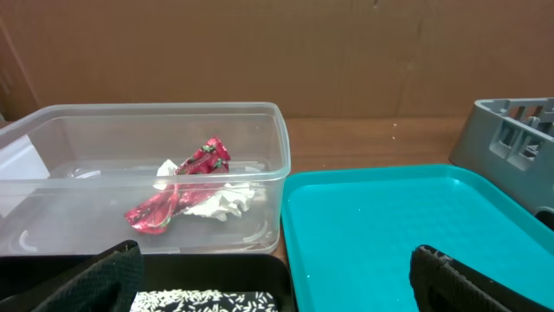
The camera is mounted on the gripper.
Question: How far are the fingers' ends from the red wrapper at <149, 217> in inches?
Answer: approx 8.5 inches

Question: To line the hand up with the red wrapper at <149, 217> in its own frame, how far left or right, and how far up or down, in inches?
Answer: 4.9 inches to the left / 3.9 inches down

